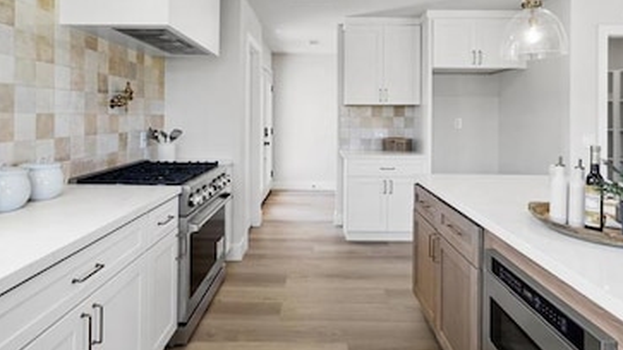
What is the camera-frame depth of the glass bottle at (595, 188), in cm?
147.7
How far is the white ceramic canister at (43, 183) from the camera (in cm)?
184.4
